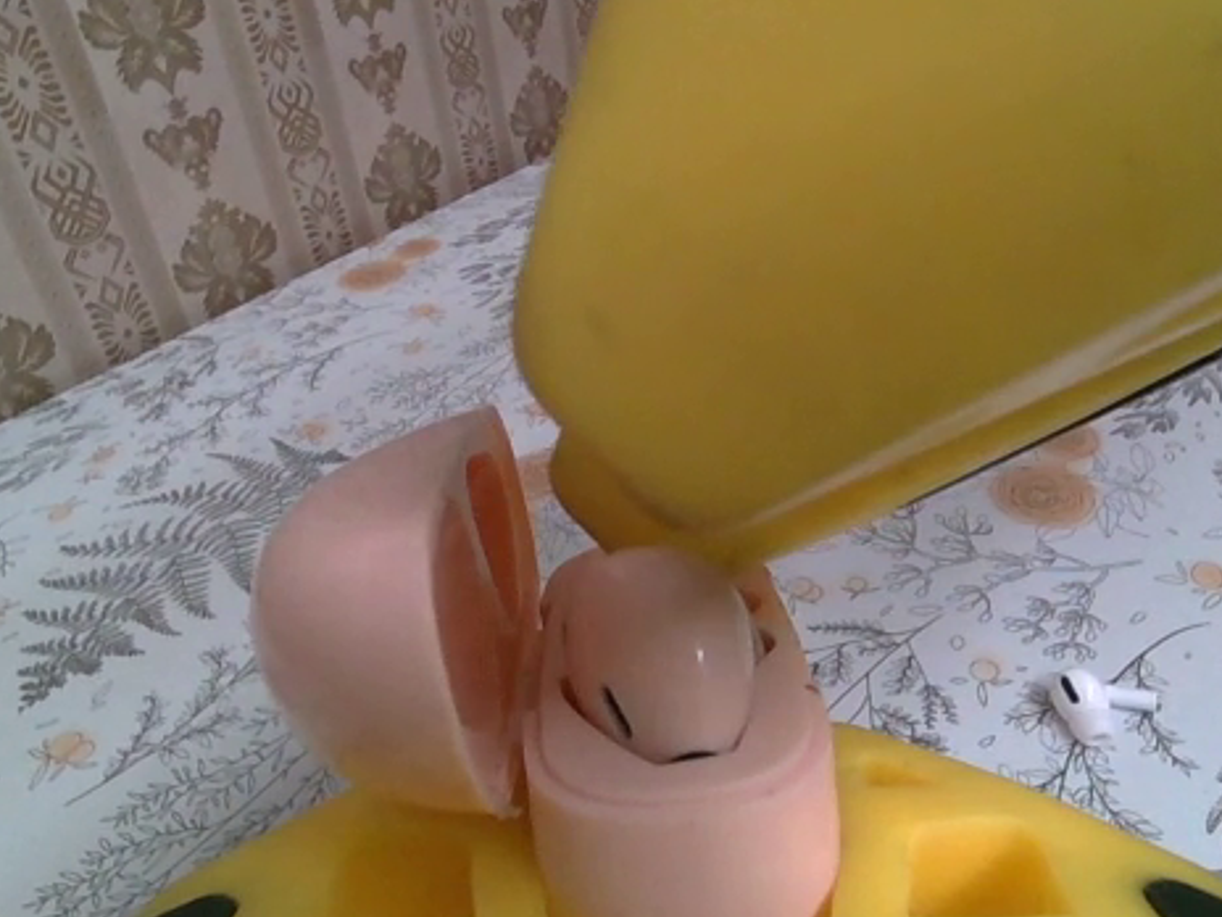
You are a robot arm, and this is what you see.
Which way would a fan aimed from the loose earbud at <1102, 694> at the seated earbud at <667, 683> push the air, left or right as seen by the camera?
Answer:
left
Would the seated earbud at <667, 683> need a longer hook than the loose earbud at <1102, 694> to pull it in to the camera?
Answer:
no
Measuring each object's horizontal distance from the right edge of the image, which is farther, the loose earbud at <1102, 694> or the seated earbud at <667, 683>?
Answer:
the seated earbud
